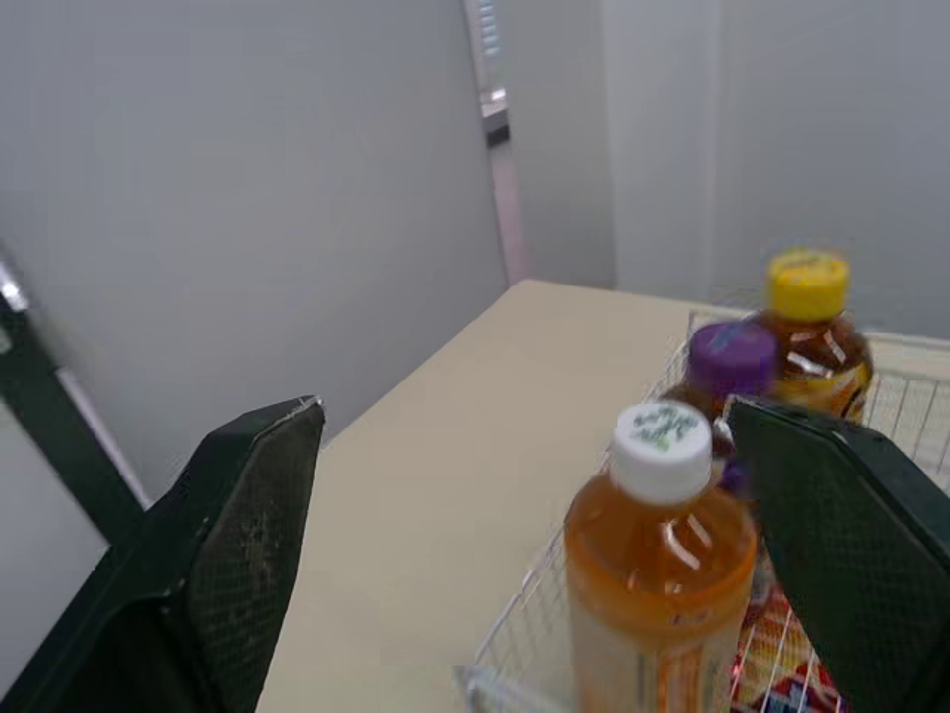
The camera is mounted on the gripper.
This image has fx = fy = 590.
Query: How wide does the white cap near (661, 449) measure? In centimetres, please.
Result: Roughly 2.9 centimeters.
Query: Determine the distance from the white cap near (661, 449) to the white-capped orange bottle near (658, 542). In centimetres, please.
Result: I'd say 3.2 centimeters.
